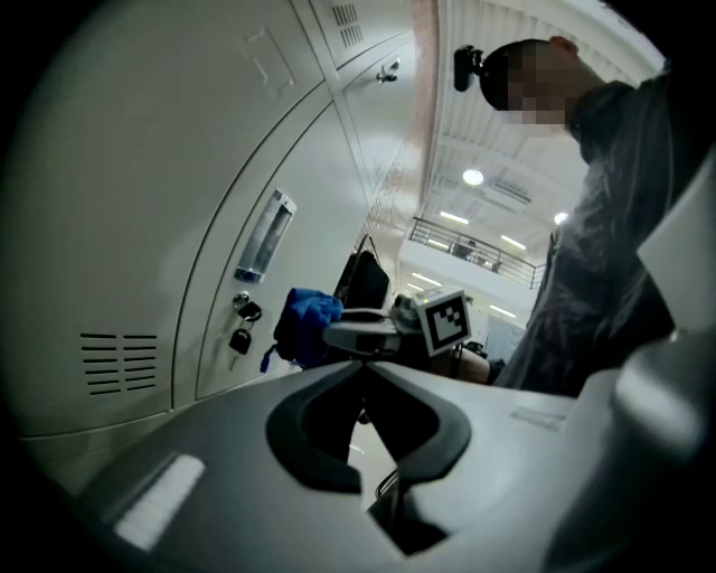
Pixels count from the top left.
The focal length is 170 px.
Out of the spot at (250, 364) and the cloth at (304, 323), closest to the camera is the cloth at (304, 323).
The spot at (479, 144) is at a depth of 274.4 centimeters.
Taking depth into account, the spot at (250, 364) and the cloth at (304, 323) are 14.1 centimeters apart.
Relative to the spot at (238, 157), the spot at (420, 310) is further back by 6.8 centimeters.
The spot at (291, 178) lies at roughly 17.1 centimeters from the camera.
